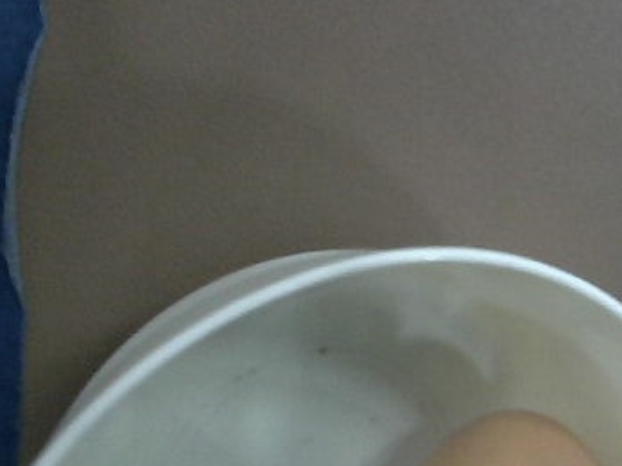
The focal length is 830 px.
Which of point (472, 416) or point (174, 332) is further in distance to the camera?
point (472, 416)

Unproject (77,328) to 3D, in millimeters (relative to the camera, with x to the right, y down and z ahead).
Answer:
(-40, 16, 153)

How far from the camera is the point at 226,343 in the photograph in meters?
0.157

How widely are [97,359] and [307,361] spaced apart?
37 mm

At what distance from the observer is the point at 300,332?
0.160 m

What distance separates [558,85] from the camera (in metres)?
0.164

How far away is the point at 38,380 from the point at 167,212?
0.118 feet

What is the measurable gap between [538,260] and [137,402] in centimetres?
8.3

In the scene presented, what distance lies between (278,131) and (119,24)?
0.033 m

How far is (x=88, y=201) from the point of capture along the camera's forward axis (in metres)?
0.149

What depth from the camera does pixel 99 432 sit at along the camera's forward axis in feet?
0.510

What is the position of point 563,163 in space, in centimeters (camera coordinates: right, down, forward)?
(5.2, -1.4, 16.8)

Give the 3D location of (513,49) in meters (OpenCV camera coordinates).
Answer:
(0.040, -0.036, 0.160)

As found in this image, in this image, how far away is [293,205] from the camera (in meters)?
0.157

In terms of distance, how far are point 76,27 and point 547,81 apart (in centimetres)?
8.9

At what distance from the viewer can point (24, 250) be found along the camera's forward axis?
0.148 meters

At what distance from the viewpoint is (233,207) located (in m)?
0.154

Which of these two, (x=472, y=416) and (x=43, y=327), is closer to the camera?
(x=43, y=327)

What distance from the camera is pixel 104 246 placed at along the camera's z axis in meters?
0.151
